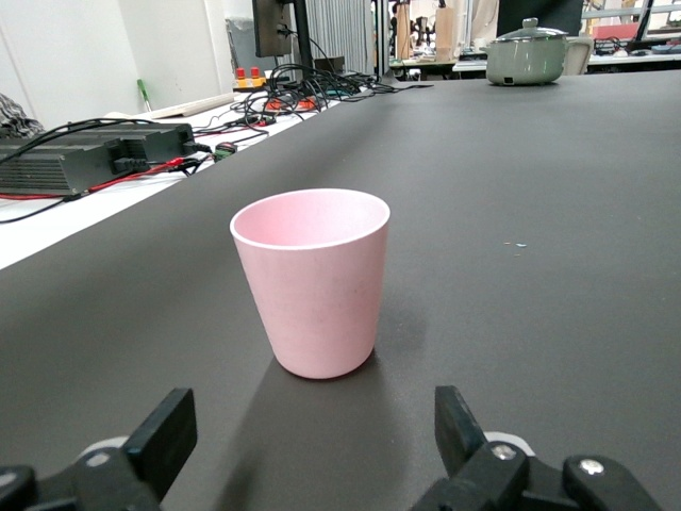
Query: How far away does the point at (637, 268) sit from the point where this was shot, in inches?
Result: I'd say 11.4in.
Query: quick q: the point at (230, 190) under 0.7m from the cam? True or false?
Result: true
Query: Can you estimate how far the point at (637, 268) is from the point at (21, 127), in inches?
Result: Best guess: 69.5in.
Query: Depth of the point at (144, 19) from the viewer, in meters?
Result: Roughly 2.487m.
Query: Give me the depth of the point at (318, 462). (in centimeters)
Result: About 17.0cm.
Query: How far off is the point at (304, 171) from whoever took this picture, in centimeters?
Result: I'd say 57.7cm.
